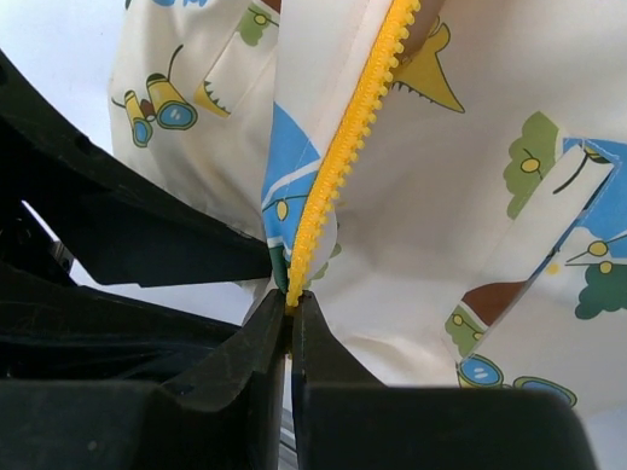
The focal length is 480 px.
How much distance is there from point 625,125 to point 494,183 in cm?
4.5

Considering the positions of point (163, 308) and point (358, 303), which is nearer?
point (163, 308)

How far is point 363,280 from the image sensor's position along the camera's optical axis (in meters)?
0.227

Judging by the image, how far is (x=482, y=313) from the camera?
19.6 centimetres

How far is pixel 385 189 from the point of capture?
203 millimetres

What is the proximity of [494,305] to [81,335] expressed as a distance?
0.151m

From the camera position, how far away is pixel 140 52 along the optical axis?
0.675ft

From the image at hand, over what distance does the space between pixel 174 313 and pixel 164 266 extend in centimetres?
4.2

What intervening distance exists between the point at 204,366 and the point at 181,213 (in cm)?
9.0

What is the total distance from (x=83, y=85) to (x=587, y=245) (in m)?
0.340

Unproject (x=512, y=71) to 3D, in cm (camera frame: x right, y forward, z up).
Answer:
(6.9, 16.3, 5.6)

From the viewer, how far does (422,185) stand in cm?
19.6

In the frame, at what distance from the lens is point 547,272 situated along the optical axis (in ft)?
0.579

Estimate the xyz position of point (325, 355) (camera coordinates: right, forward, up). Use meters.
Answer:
(0.002, 0.092, -0.024)

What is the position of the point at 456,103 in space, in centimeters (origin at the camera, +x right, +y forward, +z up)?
(5.3, 17.5, 4.8)

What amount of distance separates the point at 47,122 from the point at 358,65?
0.096 metres

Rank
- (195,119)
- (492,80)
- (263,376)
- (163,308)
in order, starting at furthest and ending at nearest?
(195,119), (492,80), (163,308), (263,376)

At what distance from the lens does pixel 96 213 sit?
0.157 m

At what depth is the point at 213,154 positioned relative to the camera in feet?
0.692

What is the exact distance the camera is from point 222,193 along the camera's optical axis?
212 mm

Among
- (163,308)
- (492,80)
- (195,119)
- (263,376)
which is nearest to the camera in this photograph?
(263,376)

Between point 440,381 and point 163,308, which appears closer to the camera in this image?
point 163,308

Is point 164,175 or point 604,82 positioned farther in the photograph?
point 164,175
